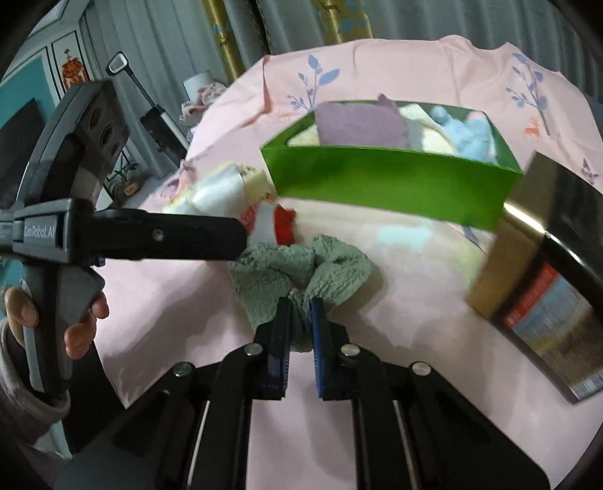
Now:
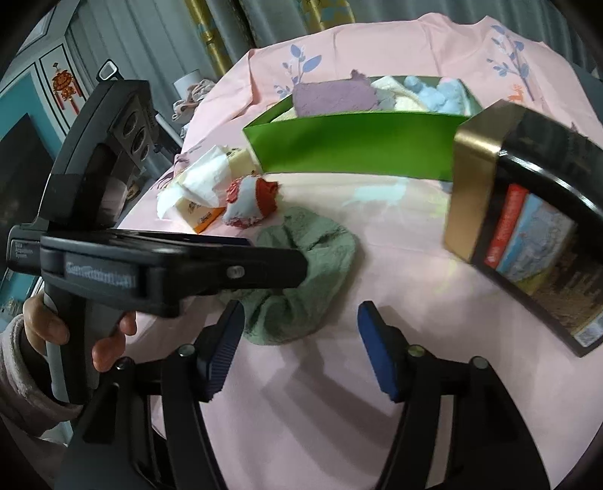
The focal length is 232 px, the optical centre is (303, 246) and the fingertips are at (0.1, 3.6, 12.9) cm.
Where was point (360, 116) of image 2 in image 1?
[391, 153]
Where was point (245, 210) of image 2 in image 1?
[262, 242]
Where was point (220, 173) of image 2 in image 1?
[233, 195]
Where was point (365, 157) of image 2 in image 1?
[389, 193]
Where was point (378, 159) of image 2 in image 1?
[404, 199]
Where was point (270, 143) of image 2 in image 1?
[287, 166]
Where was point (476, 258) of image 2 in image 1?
[496, 317]
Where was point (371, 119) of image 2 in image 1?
[402, 157]
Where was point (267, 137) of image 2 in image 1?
[285, 160]
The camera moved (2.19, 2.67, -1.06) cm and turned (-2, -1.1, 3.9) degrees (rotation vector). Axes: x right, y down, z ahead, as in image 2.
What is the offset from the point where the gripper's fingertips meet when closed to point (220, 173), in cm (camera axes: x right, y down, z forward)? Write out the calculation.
Match in image 1: (233, 195)
Lens distortion: too large to triangulate
Estimated depth ≈ 24.4 cm
Right of the camera ≈ -9.5 cm
Down from the camera ≈ -8.4 cm
From the fingertips = (right, down, depth) − fingertips = (-9.5, -8.4, 24.4) − (0.1, 3.6, 12.9) = (-9.6, -12.0, 11.5) cm
Would the fingertips close on that exact spot? no
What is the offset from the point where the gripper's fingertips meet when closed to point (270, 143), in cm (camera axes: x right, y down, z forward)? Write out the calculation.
Match in image 1: (287, 166)
Lens distortion: too large to triangulate
Estimated depth ≈ 25.1 cm
Right of the camera ≈ -3.9 cm
Down from the camera ≈ -12.1 cm
From the fingertips = (right, down, depth) − fingertips = (-3.9, -12.1, 25.1) − (0.1, 3.6, 12.9) = (-4.0, -15.7, 12.2) cm
Would the fingertips close on that exact spot? no
